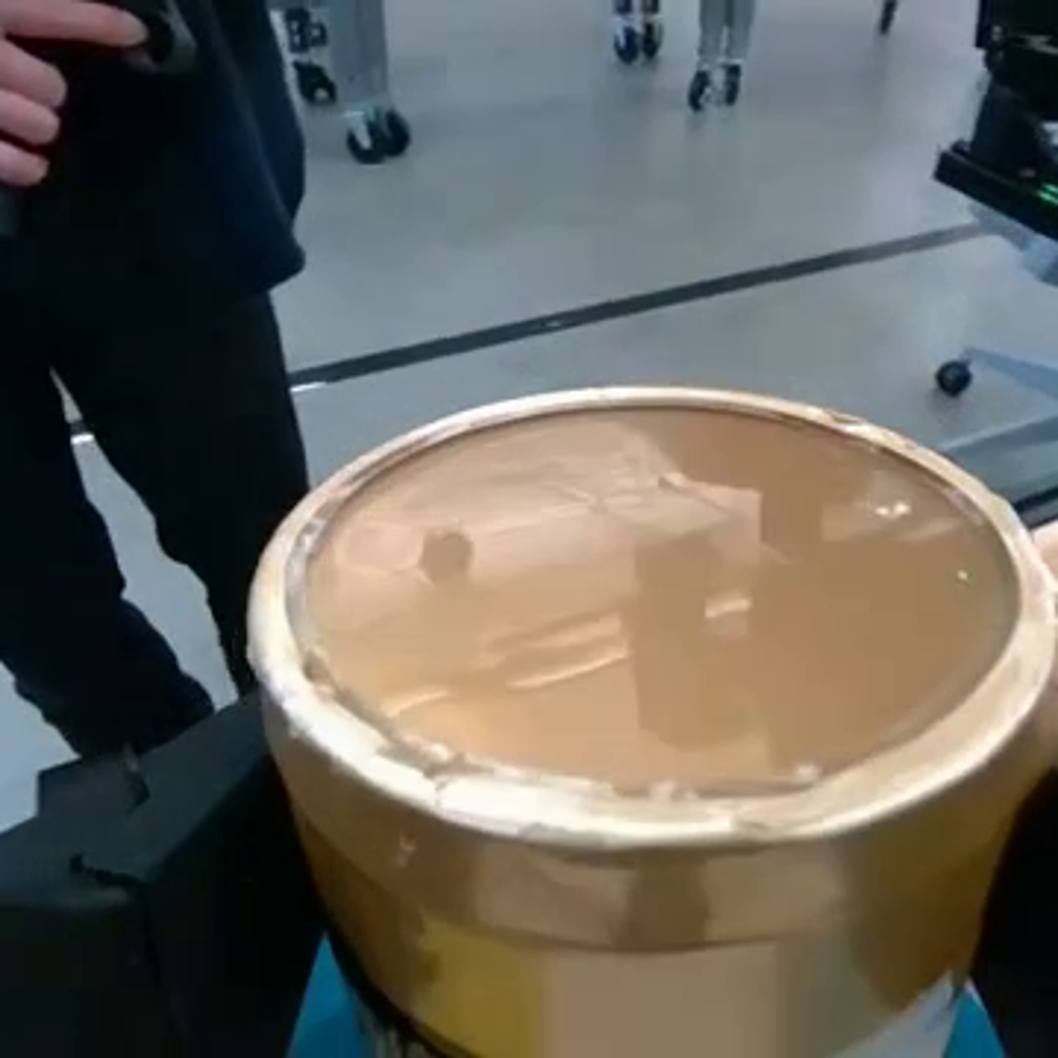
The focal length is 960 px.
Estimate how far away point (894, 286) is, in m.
2.238
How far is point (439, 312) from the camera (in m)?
2.059
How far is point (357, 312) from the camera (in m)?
2.045
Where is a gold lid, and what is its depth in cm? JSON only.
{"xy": [571, 559], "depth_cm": 8.8}
